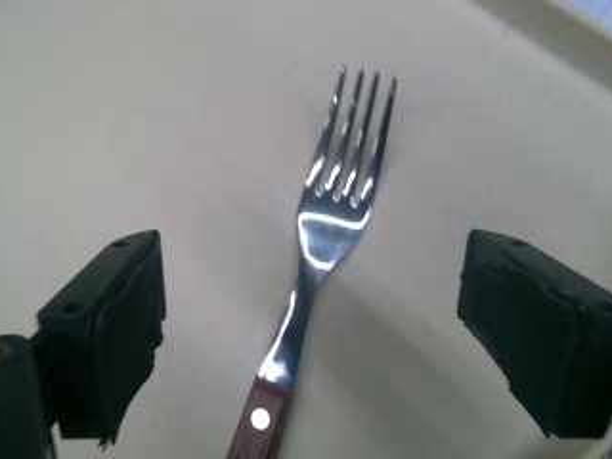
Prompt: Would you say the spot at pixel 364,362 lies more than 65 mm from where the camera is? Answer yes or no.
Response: Yes

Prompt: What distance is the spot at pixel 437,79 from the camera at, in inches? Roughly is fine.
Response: 6 in

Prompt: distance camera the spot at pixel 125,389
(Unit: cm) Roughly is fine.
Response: 7 cm

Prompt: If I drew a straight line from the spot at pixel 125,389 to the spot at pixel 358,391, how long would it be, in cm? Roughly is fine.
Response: 9 cm

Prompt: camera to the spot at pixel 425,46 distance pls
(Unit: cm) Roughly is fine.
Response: 16 cm

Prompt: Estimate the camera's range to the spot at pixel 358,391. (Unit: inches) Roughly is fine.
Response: 6 in

